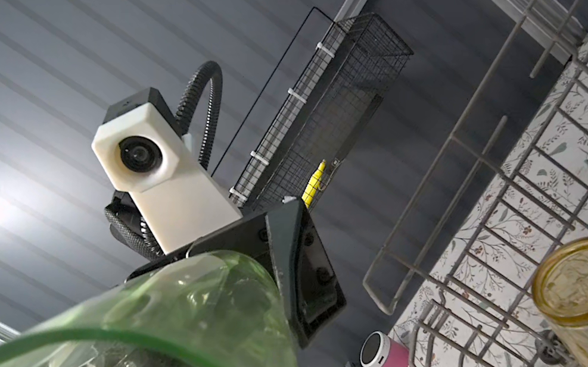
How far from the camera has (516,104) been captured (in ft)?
2.593

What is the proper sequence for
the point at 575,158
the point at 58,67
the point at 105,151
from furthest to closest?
1. the point at 58,67
2. the point at 575,158
3. the point at 105,151

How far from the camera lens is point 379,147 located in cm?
77.5

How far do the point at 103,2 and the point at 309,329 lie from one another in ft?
2.337

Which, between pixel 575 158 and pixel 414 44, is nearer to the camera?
pixel 575 158

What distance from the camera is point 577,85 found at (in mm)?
648

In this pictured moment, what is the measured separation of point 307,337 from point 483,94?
0.749 metres

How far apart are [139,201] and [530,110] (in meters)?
0.812

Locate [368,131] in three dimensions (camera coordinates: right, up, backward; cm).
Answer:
(14.3, 9.0, -77.0)

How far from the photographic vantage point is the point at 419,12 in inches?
29.74

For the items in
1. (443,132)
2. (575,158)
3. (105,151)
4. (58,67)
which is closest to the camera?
(105,151)

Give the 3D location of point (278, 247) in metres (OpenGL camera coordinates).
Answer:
(-0.007, -0.030, -0.195)

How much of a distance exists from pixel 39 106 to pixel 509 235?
0.801 meters

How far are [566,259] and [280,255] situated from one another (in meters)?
0.202

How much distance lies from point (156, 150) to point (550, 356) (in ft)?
1.418

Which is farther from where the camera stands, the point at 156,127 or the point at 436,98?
the point at 436,98

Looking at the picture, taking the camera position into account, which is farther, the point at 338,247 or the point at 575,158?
the point at 338,247

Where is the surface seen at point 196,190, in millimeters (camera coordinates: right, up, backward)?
(-54, -5, -227)

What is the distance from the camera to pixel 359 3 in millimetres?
731

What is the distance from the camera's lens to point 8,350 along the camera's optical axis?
0.077 meters

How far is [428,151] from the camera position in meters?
0.785

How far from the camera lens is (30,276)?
75.1cm

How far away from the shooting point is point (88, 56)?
28.35 inches
